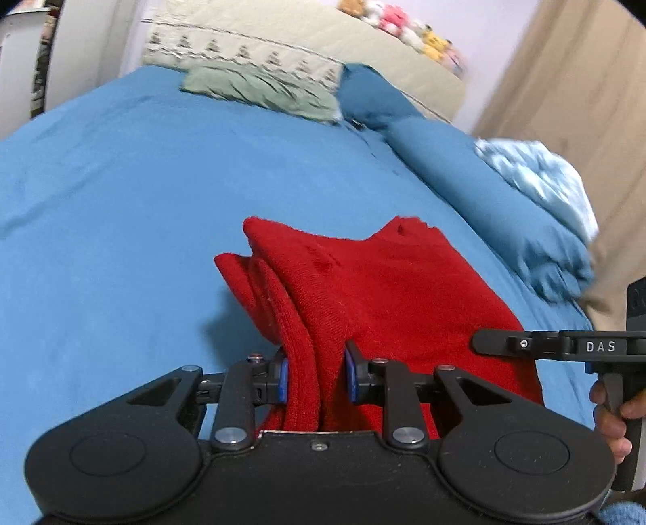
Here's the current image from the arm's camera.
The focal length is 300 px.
Input: Let me know the depth of the surface at (x=284, y=261). (in inches)
Output: I'd estimate 6.1 in.
Input: Which is closer to the camera if you compare the surface at (x=552, y=290) and the surface at (x=120, y=342)?
Output: It looks like the surface at (x=120, y=342) is nearer.
Input: what depth is the surface at (x=449, y=416) at
(in inches)
Output: Depth: 2.9 in.
Input: When you look at this photo, can you tell me which of the two, the surface at (x=179, y=66) or the surface at (x=526, y=145), is positioned farther away from the camera that took it?
Output: the surface at (x=179, y=66)
Input: Tell me the distance between the camera and the surface at (x=201, y=151). (in inches)
Output: Looks like 20.1 in.
